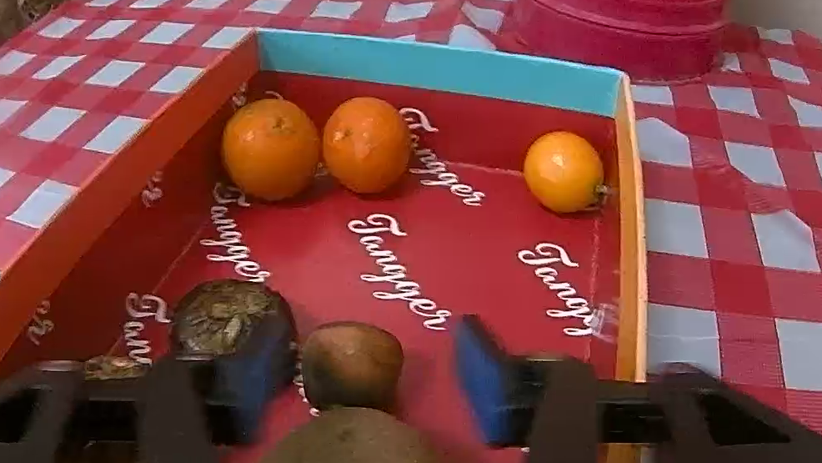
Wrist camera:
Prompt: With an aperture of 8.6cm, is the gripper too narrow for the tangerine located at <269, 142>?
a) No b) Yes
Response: a)

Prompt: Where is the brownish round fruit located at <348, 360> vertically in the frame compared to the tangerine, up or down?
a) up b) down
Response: b)

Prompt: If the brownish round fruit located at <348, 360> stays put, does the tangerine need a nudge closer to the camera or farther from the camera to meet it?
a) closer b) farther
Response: a)

